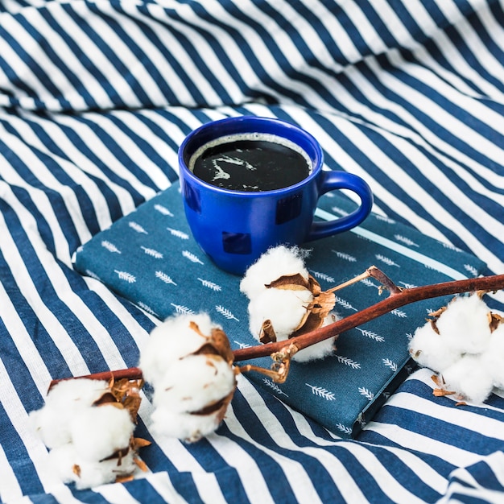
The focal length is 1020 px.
How long is the black coffee? No need to be exact.
7 centimeters
How long is the blue mug rim? No need to be exact.
8 centimeters
is the blue ceramic mug thinner than 20 centimeters across
Yes
Edge to edge, how wide is the small cotton bud @ [188, 376]? No need to be exact.
4 centimeters
Identify the one closer to the camera: the small cotton bud @ [188, 376] or the black coffee.
The small cotton bud
